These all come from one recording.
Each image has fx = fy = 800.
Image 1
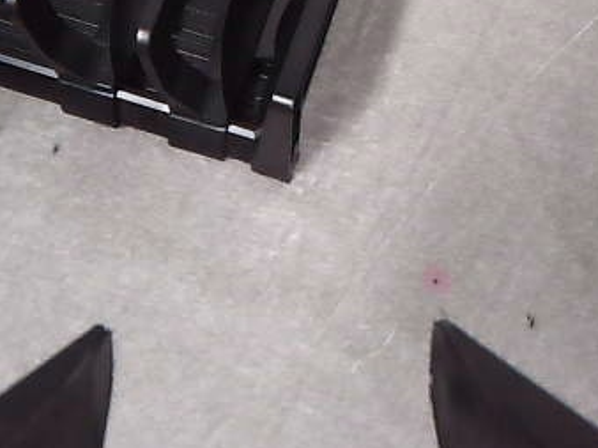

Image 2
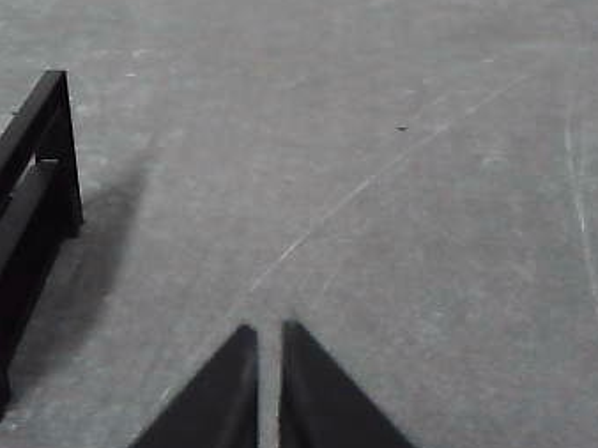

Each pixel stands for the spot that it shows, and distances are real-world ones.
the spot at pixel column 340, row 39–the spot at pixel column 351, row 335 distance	31.2cm.
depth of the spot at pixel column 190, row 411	9.4cm.
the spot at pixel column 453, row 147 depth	45.0cm.
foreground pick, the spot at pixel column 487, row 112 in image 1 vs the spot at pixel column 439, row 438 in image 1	The spot at pixel column 439, row 438 in image 1.
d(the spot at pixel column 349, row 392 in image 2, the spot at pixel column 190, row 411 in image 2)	1.9cm.
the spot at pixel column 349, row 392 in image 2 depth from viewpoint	9.8cm.
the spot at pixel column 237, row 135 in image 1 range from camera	30.1cm.
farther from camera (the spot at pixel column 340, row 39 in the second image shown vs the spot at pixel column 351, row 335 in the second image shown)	The spot at pixel column 340, row 39 in the second image shown.
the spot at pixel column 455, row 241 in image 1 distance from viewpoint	31.4cm.
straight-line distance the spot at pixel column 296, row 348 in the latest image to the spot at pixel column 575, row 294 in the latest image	26.5cm.
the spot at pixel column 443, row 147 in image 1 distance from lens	32.3cm.
